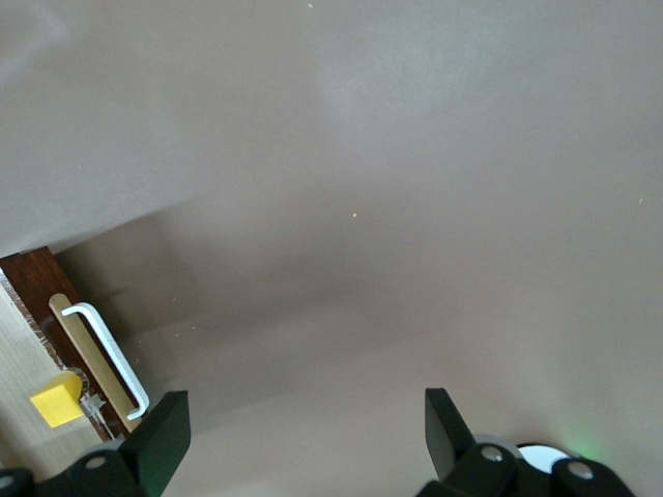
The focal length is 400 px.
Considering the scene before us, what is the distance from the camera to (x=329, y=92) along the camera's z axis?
0.524m

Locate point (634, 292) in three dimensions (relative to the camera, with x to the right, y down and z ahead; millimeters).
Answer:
(432, 61, 570)

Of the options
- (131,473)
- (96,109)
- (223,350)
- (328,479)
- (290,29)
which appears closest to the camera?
(131,473)

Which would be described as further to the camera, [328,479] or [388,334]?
[328,479]

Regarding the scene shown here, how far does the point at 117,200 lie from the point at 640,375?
831mm

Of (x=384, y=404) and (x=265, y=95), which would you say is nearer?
(x=265, y=95)

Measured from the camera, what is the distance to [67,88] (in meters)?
0.545

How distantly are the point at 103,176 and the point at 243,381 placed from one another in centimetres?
38.3

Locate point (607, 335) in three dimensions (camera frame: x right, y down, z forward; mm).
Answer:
(408, 128, 592)

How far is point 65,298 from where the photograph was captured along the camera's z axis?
0.493m

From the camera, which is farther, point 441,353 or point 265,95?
point 441,353

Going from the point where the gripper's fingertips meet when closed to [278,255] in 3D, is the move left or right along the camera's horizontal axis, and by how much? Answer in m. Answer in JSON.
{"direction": "left", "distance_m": 0.072}

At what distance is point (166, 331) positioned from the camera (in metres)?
0.644

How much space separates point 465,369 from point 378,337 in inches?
5.77

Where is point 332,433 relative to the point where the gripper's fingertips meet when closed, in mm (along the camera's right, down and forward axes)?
(7, 251, 513)

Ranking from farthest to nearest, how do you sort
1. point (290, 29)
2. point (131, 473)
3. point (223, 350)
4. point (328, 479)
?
1. point (328, 479)
2. point (223, 350)
3. point (290, 29)
4. point (131, 473)

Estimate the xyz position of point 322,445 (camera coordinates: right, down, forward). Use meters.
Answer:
(-0.020, 0.337, 0.686)

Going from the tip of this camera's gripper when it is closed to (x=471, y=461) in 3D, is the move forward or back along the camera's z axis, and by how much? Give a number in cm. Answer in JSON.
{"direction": "back", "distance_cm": 6.0}

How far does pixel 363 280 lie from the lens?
1.951ft

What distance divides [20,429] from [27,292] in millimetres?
256

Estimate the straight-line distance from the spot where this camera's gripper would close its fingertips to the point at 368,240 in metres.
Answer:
0.424

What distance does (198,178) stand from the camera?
0.569m

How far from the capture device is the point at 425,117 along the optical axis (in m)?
0.525

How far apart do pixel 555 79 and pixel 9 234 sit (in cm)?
81.1

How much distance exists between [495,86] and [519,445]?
56.2 centimetres

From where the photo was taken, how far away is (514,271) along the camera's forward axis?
0.575m

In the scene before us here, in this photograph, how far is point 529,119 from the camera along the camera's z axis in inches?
20.30
